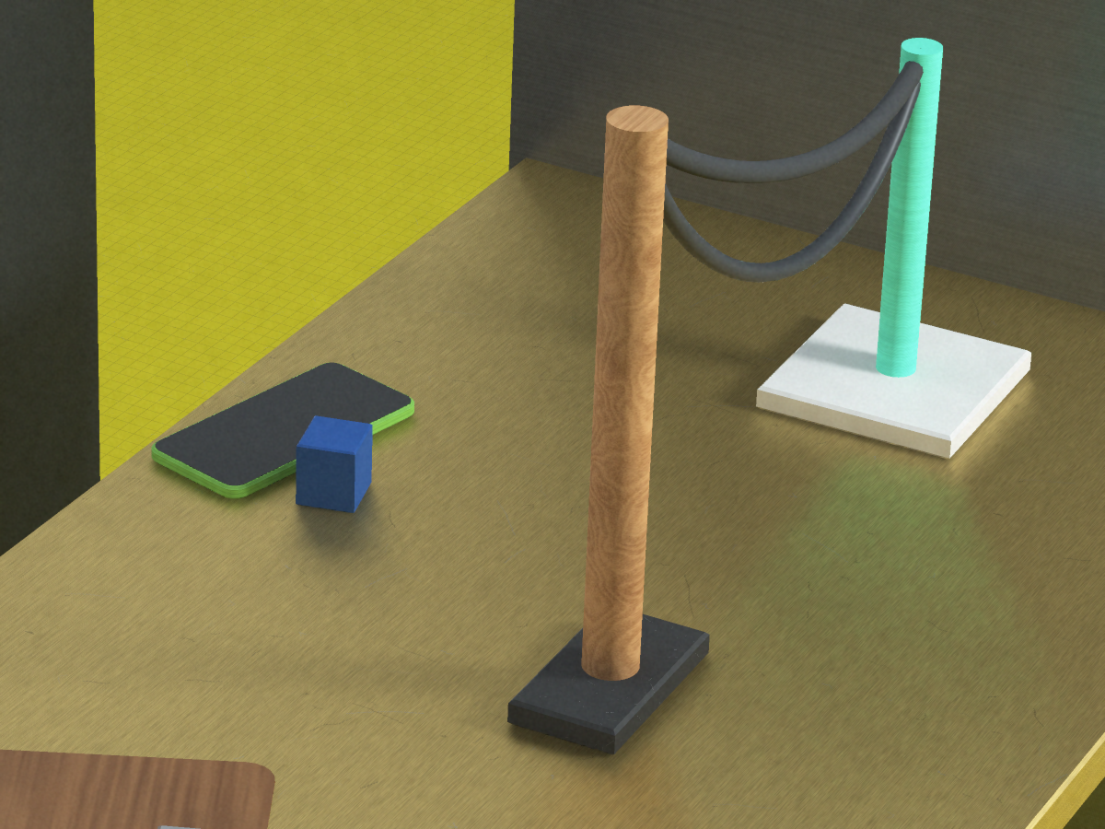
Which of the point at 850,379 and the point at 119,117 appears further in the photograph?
the point at 119,117

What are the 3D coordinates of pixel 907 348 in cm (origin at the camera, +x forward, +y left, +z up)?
(259.2, -20.2, 3.7)

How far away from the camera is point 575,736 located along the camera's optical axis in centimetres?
227.4

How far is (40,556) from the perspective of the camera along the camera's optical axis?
7.938 ft

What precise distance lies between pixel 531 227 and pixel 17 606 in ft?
1.753

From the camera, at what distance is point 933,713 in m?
2.315

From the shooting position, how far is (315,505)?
247.4 centimetres

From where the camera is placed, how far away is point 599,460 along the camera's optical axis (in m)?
2.247

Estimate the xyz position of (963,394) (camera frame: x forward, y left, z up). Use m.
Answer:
(2.584, -0.233, 0.011)

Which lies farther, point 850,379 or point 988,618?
point 850,379

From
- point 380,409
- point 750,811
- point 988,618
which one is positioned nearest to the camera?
point 750,811

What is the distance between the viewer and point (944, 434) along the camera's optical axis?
2543mm

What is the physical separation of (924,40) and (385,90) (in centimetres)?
198.7

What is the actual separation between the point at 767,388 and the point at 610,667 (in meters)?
0.331

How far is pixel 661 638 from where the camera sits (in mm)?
2340

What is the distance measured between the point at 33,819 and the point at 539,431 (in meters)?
0.472

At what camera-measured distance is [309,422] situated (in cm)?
254.3
